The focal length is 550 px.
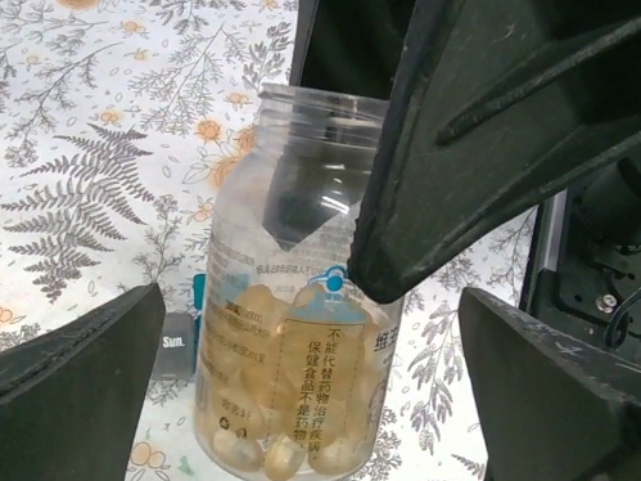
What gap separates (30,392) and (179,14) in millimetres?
518

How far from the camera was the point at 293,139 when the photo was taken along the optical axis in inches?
4.74

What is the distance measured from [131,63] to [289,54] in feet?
0.478

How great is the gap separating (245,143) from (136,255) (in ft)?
0.437

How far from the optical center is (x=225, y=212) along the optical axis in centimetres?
12.5

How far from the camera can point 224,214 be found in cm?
12.6

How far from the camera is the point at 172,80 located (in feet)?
1.584

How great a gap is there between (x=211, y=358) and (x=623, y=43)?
4.50 inches

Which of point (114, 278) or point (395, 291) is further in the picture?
point (114, 278)

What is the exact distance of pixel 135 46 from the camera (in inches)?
19.60

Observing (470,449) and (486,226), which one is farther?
(470,449)

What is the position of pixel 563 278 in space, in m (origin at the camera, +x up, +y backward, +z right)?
(-0.029, -0.422, 0.185)

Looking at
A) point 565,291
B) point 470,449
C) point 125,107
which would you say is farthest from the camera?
point 125,107

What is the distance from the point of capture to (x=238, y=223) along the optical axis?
0.400ft

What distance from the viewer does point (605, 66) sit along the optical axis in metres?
0.119

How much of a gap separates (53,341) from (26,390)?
21 mm

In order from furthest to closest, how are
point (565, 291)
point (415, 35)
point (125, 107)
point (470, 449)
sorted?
1. point (125, 107)
2. point (565, 291)
3. point (470, 449)
4. point (415, 35)

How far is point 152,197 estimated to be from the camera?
0.414 m

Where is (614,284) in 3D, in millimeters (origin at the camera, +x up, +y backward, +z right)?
(-34, -424, 226)

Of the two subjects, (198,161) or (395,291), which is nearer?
(395,291)

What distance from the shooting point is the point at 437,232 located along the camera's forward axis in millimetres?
115

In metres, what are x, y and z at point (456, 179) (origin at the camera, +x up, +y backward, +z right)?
(0.013, -0.114, 0.028)

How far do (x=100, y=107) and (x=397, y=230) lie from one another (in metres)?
0.410
